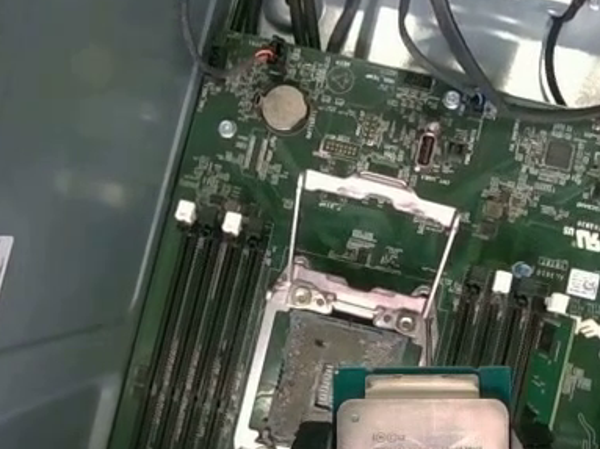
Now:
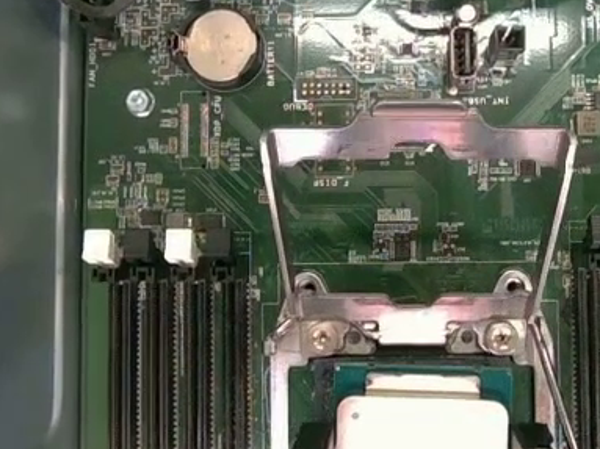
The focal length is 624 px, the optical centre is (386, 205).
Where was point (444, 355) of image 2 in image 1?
[370, 326]
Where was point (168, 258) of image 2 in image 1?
[224, 228]
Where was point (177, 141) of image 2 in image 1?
[243, 157]
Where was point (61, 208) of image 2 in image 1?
[166, 182]
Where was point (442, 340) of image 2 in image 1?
[371, 316]
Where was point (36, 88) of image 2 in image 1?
[171, 110]
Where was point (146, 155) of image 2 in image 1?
[222, 161]
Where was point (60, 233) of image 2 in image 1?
[161, 197]
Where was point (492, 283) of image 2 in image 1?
[410, 290]
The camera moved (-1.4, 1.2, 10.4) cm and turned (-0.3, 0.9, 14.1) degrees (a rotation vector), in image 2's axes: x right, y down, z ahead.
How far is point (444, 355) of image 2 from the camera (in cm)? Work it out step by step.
In image 1: (370, 326)
Lens distortion: small
Corrected for the turn = (370, 326) rotated by (0.3, -0.9, -14.1) degrees = (390, 324)
Disparity in x = 390 - 444 = -54 px
Pixels from centre = 390 - 386 = 4 px
Depth = (focal length × move right - pixels from centre × move ahead) / disparity = (624 × (-1.4) - 4 × 10.4) / (-54) = (-873.6 - 41.6) / (-54) = -915.2 / (-54) = 16.9 cm
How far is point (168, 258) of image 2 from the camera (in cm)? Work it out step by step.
In image 1: (224, 228)
Lens distortion: small
Corrected for the turn = (224, 228) rotated by (0.3, -0.9, -14.1) degrees = (224, 265)
Disparity in x = 224 - 168 = 56 px
Pixels from centre = 224 - 386 = -162 px
Depth = (focal length × move right - pixels from centre × move ahead) / disparity = (624 × (-1.4) - (-162) × 10.4) / 56 = (-873.6 - (-1684.8)) / 56 = 811.2 / 56 = 14.5 cm
